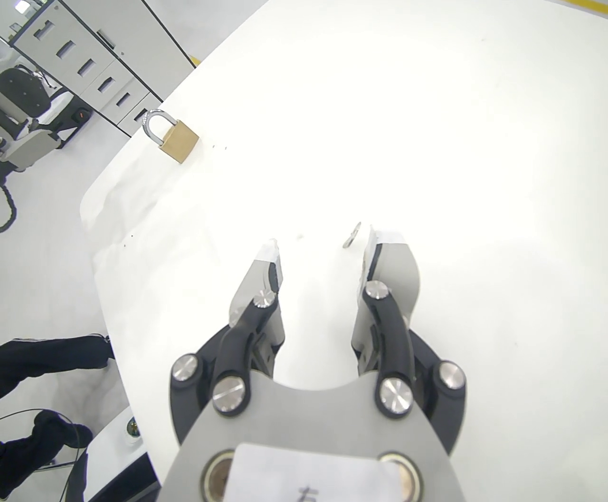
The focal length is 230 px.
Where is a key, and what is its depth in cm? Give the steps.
Position in the image: (352, 235)
Opposite edges: (344, 248), (361, 223)
Span in the image = √((361 - 344)² + (248 - 223)²) = 30 px
Actual span ≈ 2.4 cm
Depth = focal length × actual span / span in the image = 230 × 2.4 / 30 = 18.4 cm
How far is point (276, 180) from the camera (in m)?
0.23
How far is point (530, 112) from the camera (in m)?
0.16
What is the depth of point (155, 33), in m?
1.47
